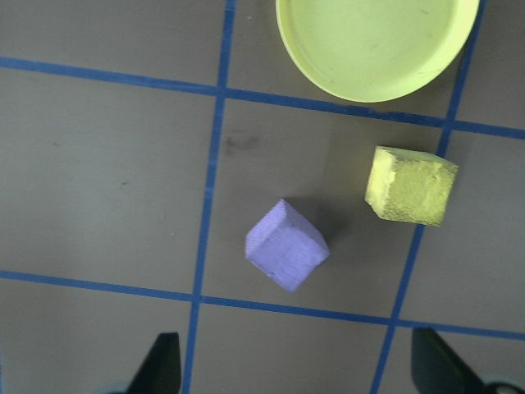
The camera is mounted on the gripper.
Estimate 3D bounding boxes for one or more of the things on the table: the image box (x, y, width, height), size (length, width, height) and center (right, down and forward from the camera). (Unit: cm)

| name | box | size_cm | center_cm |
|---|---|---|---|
| yellow cube | [365, 146, 93, 80] | [6.3, 6.1, 6.5] | [14.2, -1.5, 37.6] |
| purple cube | [245, 199, 85, 93] | [6.5, 6.3, 6.1] | [2.4, 4.5, 39.8] |

